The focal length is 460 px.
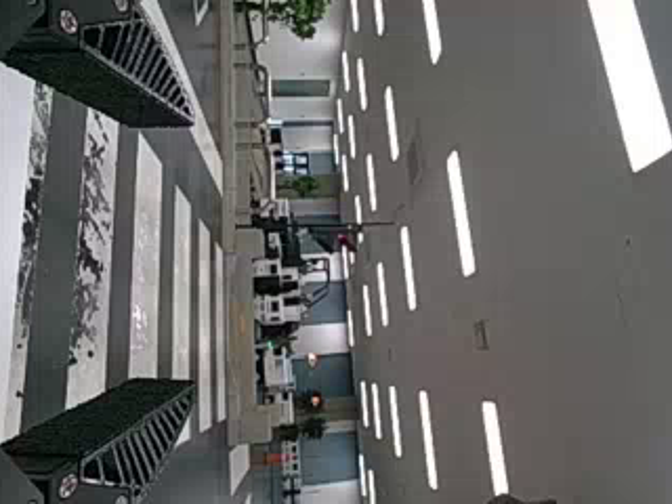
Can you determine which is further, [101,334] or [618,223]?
[101,334]

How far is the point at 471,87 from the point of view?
4.11 metres

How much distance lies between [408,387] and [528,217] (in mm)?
4781

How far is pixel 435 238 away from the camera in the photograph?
5.39m

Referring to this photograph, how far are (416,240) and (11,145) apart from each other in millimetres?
5924

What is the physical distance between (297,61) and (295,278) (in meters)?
5.74

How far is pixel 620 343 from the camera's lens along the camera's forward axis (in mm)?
2269

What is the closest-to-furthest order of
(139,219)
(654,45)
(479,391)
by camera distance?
(654,45) → (139,219) → (479,391)

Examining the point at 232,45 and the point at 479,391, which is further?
the point at 232,45

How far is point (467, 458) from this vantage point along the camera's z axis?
15.221 ft

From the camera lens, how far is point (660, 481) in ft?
6.71

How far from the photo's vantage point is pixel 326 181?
498.67 inches

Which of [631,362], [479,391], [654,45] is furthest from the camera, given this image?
[479,391]

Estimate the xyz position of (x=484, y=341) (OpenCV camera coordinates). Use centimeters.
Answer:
(134.4, 80.9, 406.2)

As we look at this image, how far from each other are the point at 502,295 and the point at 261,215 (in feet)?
17.60

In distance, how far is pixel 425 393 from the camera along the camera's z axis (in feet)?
20.71

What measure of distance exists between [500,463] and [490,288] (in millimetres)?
1498

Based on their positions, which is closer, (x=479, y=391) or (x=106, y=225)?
(x=106, y=225)

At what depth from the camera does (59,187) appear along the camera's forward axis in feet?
7.19

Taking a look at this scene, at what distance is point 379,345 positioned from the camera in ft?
31.44

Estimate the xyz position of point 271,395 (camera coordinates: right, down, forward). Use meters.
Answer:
(-1.278, 2.907, 9.301)

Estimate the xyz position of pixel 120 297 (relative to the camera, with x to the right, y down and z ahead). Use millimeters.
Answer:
(-1295, 273, 2825)

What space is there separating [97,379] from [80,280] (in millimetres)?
539
